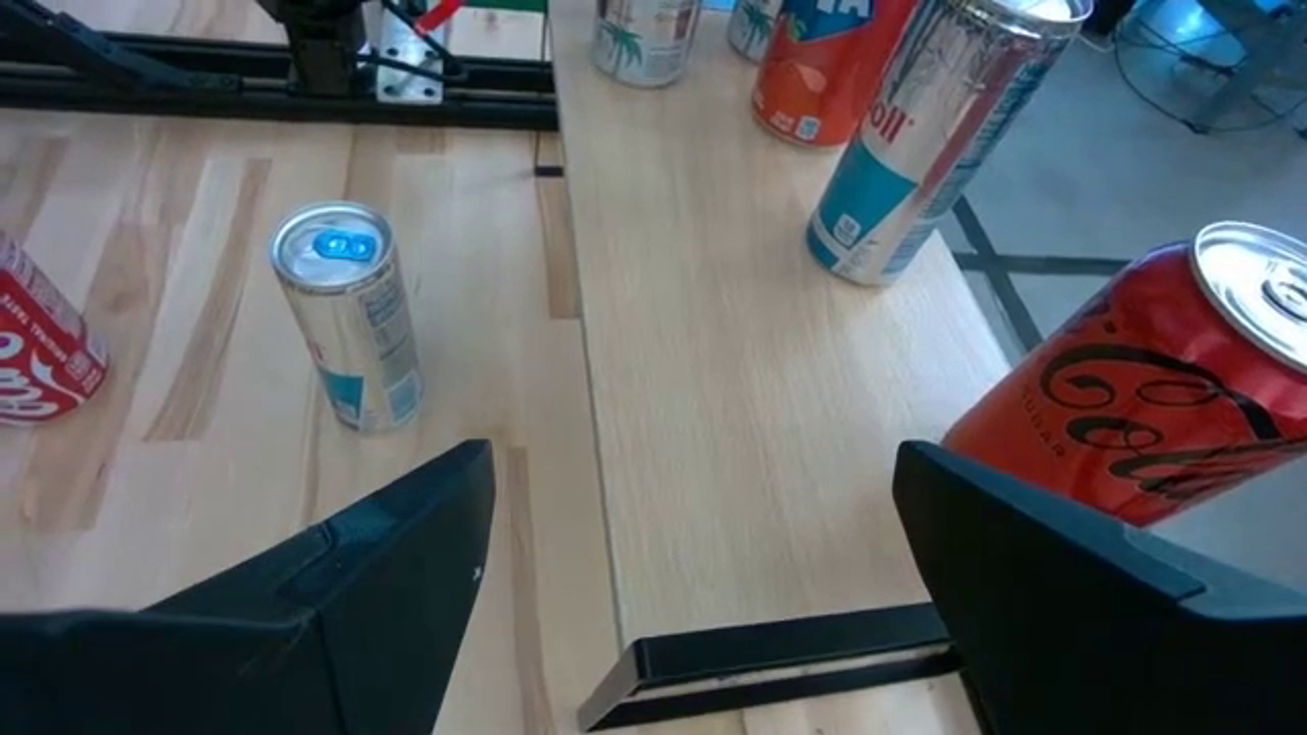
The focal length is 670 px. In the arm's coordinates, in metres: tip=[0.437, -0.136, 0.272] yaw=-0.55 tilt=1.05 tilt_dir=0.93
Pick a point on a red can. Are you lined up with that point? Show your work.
Red can: pixel (1144, 417)
Where the gripper would land if lowered vertically: (633, 643)
Gap right in the image ≈ 0.131 m
Gap up in the image ≈ 0.047 m
Image right, in the arm's axes = (cos(yaw), sin(yaw)) = (cos(-0.55), sin(-0.55)) = (0.853, -0.523)
Image up, in the arm's axes = (-sin(yaw), cos(yaw)) = (0.523, 0.853)
Move = gap right * image right + gap up * image up = 0.131 * (0.853, -0.523) + 0.047 * (0.523, 0.853) = (0.136, -0.028) m
Goal = tip + move = (0.437, -0.136) + (0.136, -0.028) = (0.573, -0.164) m
Distance to move = sqrt(0.136^2 + (-0.028)^2) = 0.139 m
Lined up (within 0.02 m)? 0.139 >= 0.02, so no
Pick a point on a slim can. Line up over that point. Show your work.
Slim can: pixel (924, 133)
Where the gripper would land if lowered vertically: (633, 643)
Gap right in the image ≈ 0.100 m
Gap up in the image ≈ 0.172 m
Image right, in the arm's axes = (cos(yaw), sin(yaw)) = (cos(-0.55), sin(-0.55)) = (0.853, -0.523)
Image up, in the arm's axes = (-sin(yaw), cos(yaw)) = (0.523, 0.853)
Move = gap right * image right + gap up * image up = 0.100 * (0.853, -0.523) + 0.172 * (0.523, 0.853) = (0.175, 0.094) m
Goal = tip + move = (0.437, -0.136) + (0.175, 0.094) = (0.612, -0.042) m
Distance to move = sqrt(0.175^2 + 0.094^2) = 0.199 m
Lined up already (within 0.02 m)? 0.199 >= 0.02, so no
